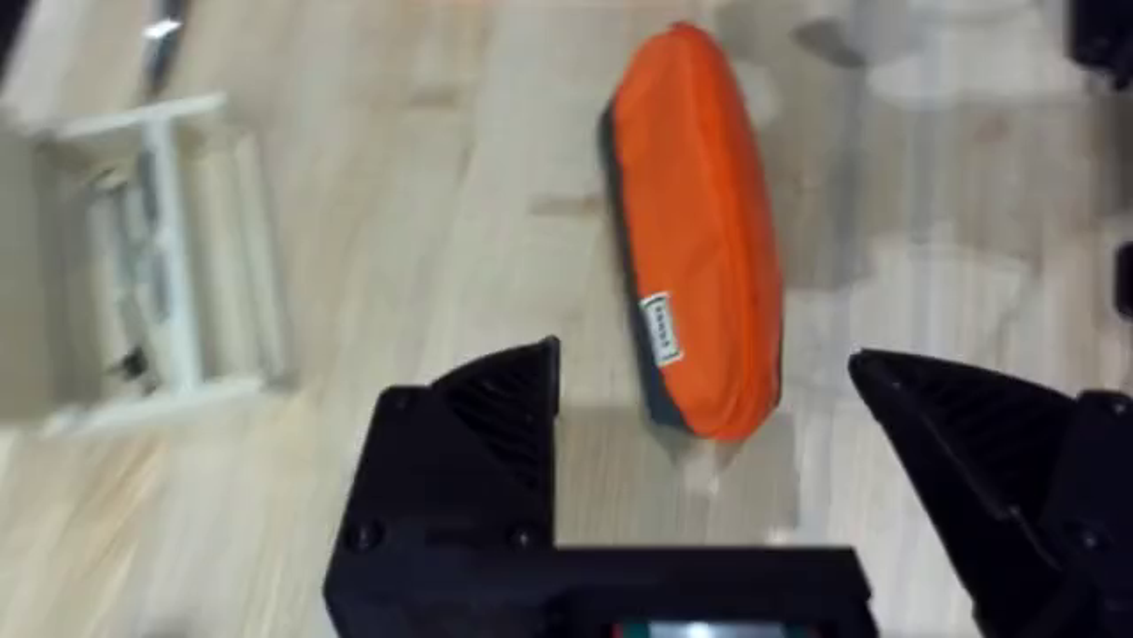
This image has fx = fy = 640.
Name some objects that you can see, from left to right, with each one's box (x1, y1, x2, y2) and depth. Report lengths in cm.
1. white plastic box: [0, 96, 294, 432]; 39.5 cm
2. metal tool: [135, 149, 168, 321]; 39.6 cm
3. metal tool: [143, 0, 188, 101]; 43.6 cm
4. orange pencil case: [598, 23, 782, 440]; 32.4 cm

